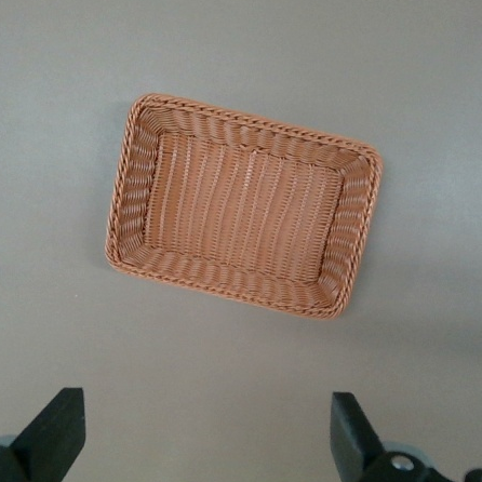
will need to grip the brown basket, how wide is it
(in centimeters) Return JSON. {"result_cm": 24.2}
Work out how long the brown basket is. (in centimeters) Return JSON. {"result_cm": 34.1}
